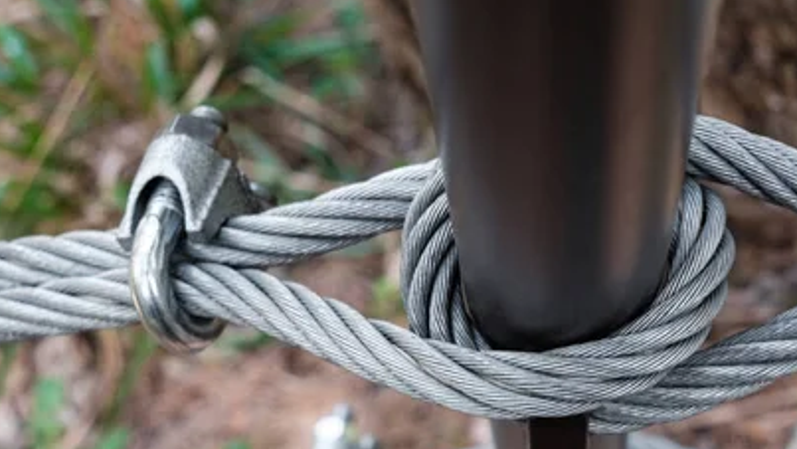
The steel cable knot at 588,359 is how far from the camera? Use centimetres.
31 centimetres
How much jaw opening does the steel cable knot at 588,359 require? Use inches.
3 inches
